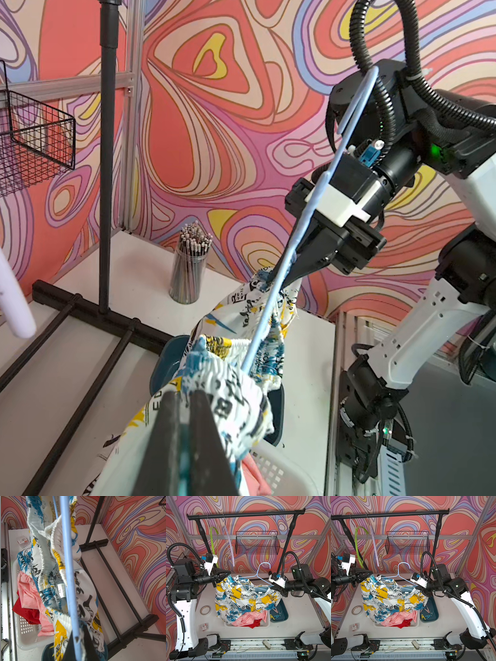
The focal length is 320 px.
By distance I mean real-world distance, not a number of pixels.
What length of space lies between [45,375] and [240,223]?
0.608 metres

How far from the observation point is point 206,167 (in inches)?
35.07

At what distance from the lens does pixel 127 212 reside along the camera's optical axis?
1025 mm

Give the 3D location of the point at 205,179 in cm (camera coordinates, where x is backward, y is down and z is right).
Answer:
(-90.7, -18.6, -12.8)

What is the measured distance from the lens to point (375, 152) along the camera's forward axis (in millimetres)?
277

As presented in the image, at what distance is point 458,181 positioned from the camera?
402 millimetres

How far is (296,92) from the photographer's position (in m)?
0.751

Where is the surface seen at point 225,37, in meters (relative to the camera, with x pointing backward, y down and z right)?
(-0.730, -0.462, -0.056)

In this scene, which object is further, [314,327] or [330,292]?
[330,292]

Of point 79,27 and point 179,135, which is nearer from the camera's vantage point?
point 79,27

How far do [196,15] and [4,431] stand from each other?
89.4 centimetres

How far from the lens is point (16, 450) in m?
0.466

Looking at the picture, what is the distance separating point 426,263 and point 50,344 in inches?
34.62

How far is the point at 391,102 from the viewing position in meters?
0.327

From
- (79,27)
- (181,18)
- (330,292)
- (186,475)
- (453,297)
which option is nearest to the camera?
(186,475)

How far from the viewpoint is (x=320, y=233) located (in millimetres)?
333

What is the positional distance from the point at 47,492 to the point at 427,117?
2.199 feet

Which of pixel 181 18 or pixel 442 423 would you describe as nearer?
pixel 181 18

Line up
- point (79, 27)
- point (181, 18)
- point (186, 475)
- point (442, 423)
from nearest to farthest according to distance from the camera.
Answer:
point (186, 475), point (79, 27), point (181, 18), point (442, 423)

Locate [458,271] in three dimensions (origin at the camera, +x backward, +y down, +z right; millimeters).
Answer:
(-513, 28, 279)

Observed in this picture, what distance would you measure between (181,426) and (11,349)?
2.316 feet

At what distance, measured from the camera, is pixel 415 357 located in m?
0.588

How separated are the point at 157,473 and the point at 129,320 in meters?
0.679
